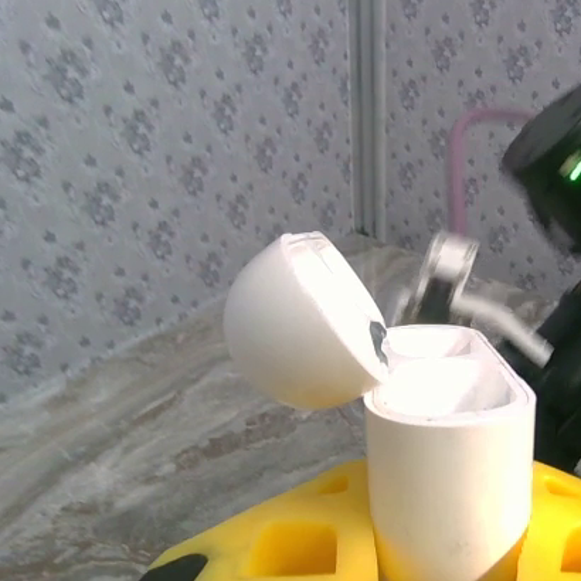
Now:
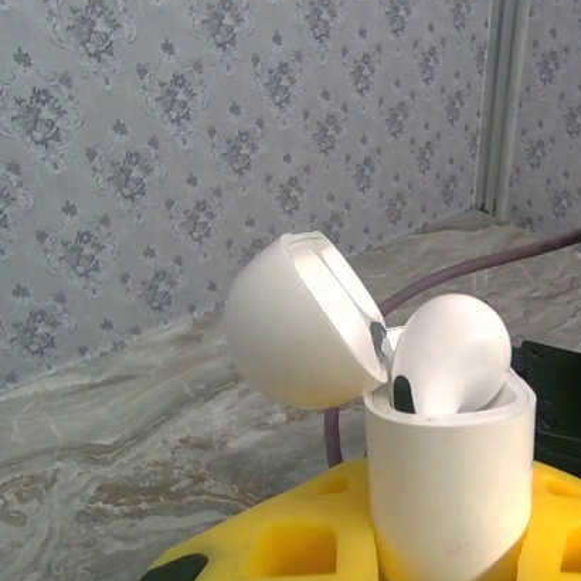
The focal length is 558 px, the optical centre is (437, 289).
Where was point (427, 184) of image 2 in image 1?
[304, 214]
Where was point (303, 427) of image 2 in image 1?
[194, 474]
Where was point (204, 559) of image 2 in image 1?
on the gripper
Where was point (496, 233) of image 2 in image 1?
[377, 254]
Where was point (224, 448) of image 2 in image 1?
[111, 509]
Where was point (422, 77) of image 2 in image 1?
[287, 112]
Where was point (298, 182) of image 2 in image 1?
[168, 226]
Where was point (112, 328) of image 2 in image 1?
out of view
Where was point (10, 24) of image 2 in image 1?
out of view
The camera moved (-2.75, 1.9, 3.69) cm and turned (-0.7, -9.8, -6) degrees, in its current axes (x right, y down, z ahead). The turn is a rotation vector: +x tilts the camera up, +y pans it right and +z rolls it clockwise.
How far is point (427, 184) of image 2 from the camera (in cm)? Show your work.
In image 1: (304, 214)
Lens distortion: small
Corrected for the turn = (304, 214) rotated by (0.7, 9.8, 6) degrees = (410, 201)
Disparity in x = 410 - 427 = -17 px
Pixels from centre = 410 - 437 = -27 px
Depth = (focal length * move right - pixels from centre * move ahead) / disparity = (558 * (-2.75) - (-27) * 3.69) / (-17) = (-1534.5 - (-99.63)) / (-17) = -1434.87 / (-17) = 84.4 cm
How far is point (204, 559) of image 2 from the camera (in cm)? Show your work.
In image 1: it moves with the camera, so can't triangulate
Depth by eye: about 6.2 cm
